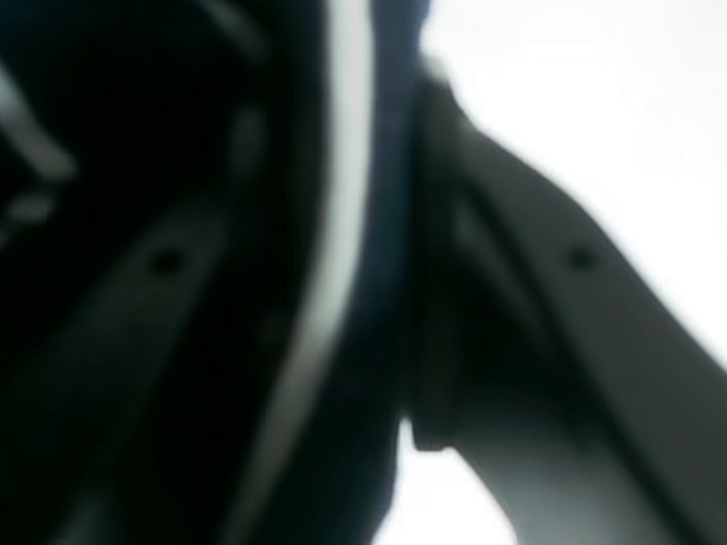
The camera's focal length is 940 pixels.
Report the depth value at pixel (355,345).
9.6 cm
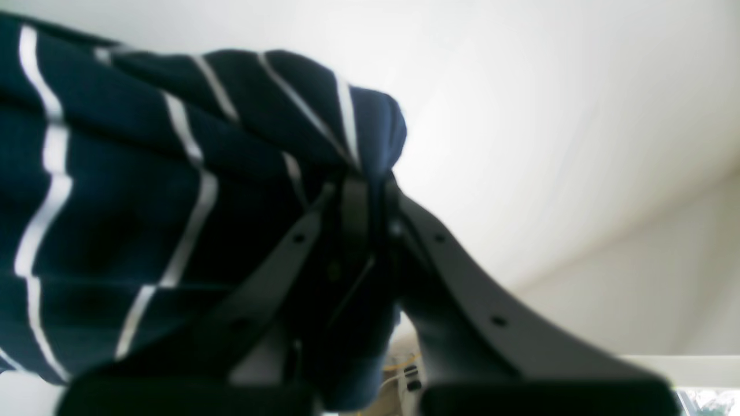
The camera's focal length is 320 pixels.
Report the depth value at pixel (580,349).
5.3 cm
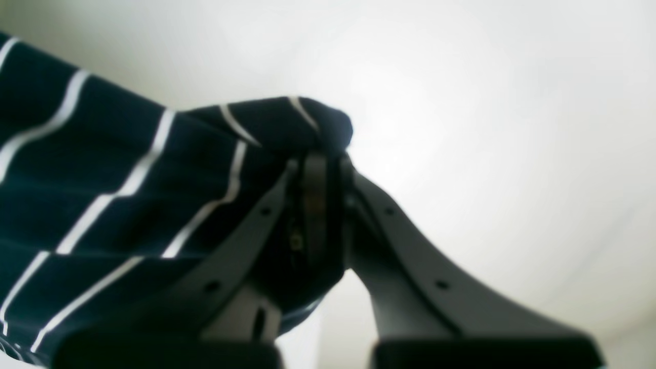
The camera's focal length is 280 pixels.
Report the depth value at pixel (251,249).
7.0 cm
